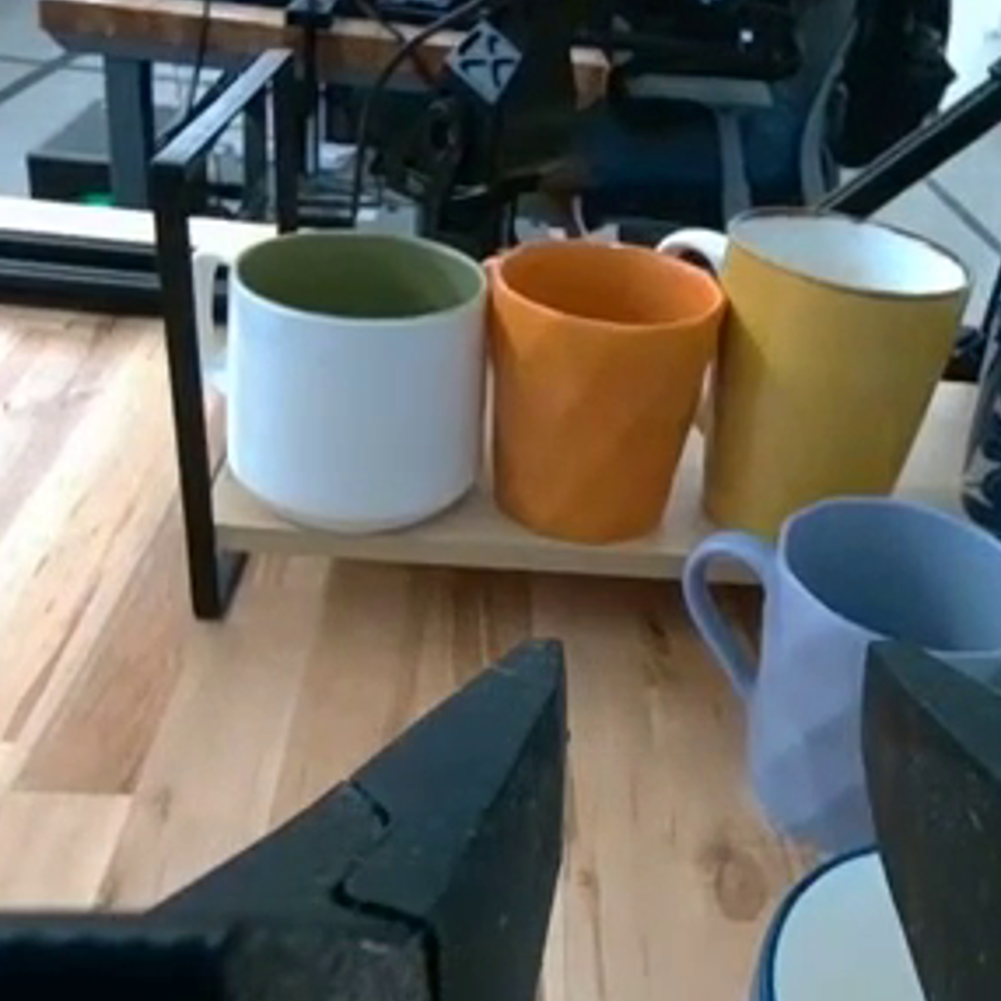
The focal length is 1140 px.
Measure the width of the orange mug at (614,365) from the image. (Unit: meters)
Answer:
0.077m
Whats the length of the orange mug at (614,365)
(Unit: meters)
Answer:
0.121m
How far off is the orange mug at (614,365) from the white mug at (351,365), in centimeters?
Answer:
9.1cm
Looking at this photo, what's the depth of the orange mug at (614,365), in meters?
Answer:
0.402m
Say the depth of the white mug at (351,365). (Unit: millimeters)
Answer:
391mm
